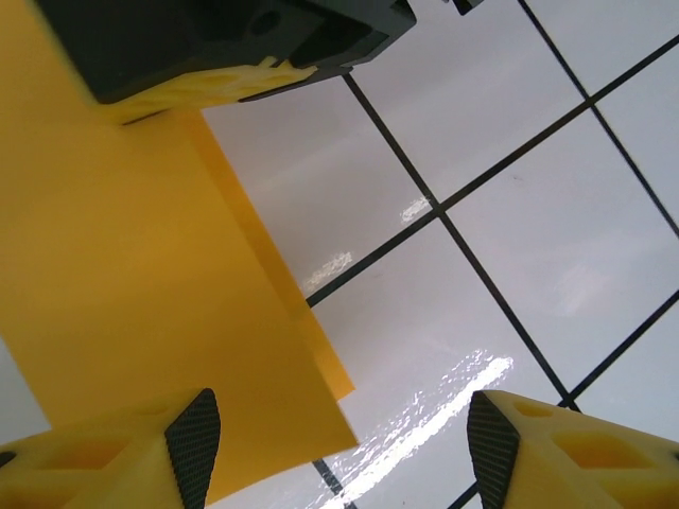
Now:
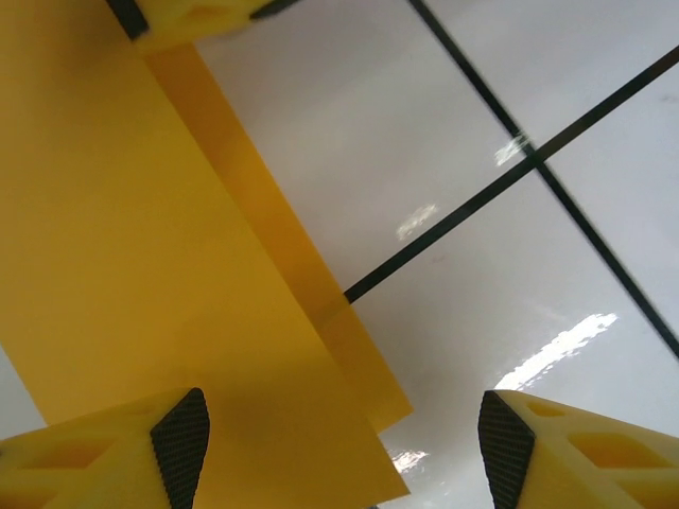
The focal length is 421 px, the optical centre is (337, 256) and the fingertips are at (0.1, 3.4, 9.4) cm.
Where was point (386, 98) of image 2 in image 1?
[339, 161]
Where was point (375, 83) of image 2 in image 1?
[332, 151]
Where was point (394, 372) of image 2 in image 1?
[342, 359]
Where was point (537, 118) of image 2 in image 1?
[440, 182]
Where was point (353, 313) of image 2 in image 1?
[313, 315]
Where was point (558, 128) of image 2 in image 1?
[453, 191]
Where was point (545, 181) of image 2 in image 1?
[446, 228]
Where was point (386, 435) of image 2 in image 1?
[342, 402]
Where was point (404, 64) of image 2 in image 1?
[353, 139]
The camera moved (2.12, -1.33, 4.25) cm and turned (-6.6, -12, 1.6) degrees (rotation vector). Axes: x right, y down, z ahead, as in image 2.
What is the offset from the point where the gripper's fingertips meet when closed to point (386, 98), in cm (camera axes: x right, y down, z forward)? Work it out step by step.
In image 1: (339, 161)
Lens distortion: small
With the camera's turn undone = (339, 161) rotated by (6.6, 12, -1.6) degrees = (427, 104)
Disparity in x = 427 − 386 = 41 px
Pixels from centre = 427 − 337 = 90 px
Depth = (focal length × move right − pixels from centre × move ahead) / disparity = (421 × 2.12 − 90 × 4.25) / 41 = (892.52 − 382.5) / 41 = 510.02 / 41 = 12.4 cm
Right of the camera = (x − centre x) × depth / focal length = (386 − 337) × 12.4 / 421 = 1.4 cm
Down from the camera = (y − centre y) × depth / focal length = (98 − 256) × 12.4 / 421 = -4.7 cm
Offset = (right, down, depth) − fingertips = (1.4, -4.7, 12.4) − (0.1, 3.4, 9.4) = (1.3, -8.1, 3.0) cm
Between the fingers? no
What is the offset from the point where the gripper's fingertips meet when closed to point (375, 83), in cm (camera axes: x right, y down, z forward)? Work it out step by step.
In image 1: (332, 151)
Lens distortion: small
With the camera's turn undone = (332, 151) rotated by (6.6, 12, -1.6) degrees = (419, 94)
Disparity in x = 419 − 375 = 44 px
Pixels from centre = 419 − 337 = 82 px
Depth = (focal length × move right − pixels from centre × move ahead) / disparity = (421 × 2.12 − 82 × 4.25) / 44 = (892.52 − 348.5) / 44 = 544.02 / 44 = 12.4 cm
Right of the camera = (x − centre x) × depth / focal length = (375 − 337) × 12.4 / 421 = 1.1 cm
Down from the camera = (y − centre y) × depth / focal length = (83 − 256) × 12.4 / 421 = -5.1 cm
Offset = (right, down, depth) − fingertips = (1.1, -5.1, 12.4) − (0.1, 3.4, 9.4) = (1.0, -8.5, 3.0) cm
Between the fingers? no
